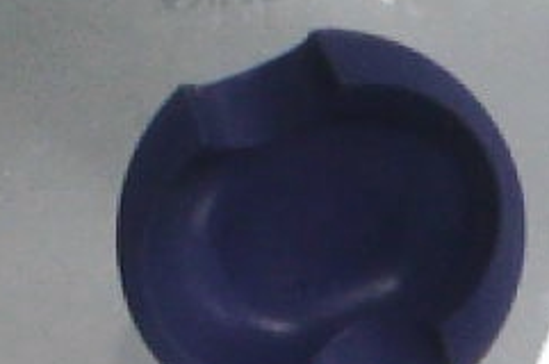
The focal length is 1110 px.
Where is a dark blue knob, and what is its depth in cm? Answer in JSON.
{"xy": [324, 203], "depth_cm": 17.2}
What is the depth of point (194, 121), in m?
0.16
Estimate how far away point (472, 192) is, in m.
0.17
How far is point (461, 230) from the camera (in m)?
0.17
